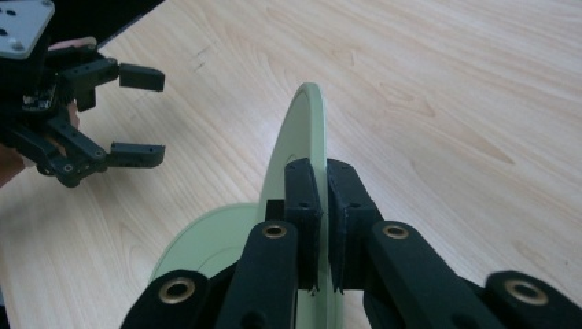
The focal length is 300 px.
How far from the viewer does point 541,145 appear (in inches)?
9.17

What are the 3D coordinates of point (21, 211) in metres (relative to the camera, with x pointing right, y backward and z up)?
(-0.301, -0.331, -0.053)

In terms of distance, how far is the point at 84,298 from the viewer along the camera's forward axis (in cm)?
26.8

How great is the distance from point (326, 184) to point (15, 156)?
306 mm

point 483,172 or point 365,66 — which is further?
point 365,66

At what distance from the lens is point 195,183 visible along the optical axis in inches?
11.53

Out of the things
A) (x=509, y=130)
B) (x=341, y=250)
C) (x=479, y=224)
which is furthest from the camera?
(x=509, y=130)

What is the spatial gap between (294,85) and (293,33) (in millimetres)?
80

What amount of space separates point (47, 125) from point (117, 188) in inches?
4.25

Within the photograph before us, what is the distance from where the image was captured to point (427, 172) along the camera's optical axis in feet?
0.81

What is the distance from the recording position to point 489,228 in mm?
217

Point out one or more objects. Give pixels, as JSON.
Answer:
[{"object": "flat plate", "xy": [212, 240]}, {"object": "held plate", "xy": [302, 129]}]

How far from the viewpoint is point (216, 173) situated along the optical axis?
0.961ft

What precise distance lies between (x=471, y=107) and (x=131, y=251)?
13.19 inches

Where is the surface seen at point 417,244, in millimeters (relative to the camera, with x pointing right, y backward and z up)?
(28, -66, -18)

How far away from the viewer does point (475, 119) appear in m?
0.25

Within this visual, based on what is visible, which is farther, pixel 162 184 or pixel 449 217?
pixel 162 184

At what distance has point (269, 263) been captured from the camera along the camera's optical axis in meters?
0.06
